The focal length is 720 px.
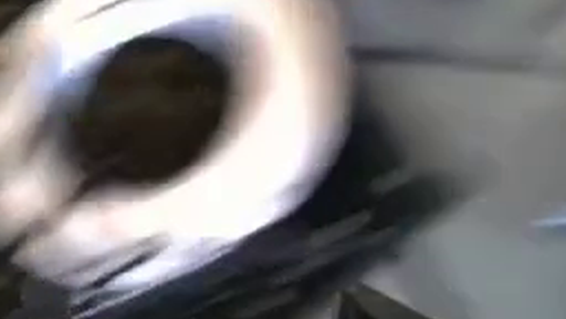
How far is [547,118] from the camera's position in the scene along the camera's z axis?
9.739 feet

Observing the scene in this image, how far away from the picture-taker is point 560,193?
2.678 meters

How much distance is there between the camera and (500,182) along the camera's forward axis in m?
2.567

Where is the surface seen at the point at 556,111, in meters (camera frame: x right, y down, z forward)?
(1.007, -0.172, 3.017)

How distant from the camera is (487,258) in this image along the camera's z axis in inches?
90.28

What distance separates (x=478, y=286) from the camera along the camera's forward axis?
2187mm

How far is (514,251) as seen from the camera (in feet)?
7.759

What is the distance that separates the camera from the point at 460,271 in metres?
2.198

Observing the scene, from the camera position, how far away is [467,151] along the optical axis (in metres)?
2.602

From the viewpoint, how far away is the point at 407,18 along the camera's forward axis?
295.0cm
